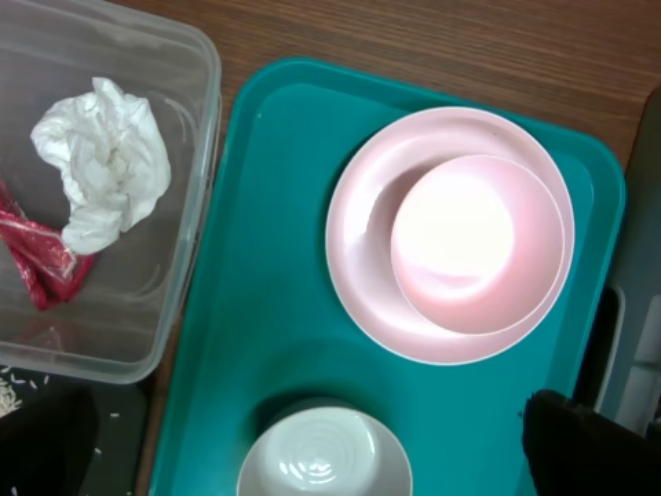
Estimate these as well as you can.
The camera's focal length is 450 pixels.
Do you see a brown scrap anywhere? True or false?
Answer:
False.
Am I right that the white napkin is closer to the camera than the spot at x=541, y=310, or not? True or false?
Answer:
True.
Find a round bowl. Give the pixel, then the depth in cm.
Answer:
x=478, y=234, 34.5 cm
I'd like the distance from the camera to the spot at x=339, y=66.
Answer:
31.8 cm.
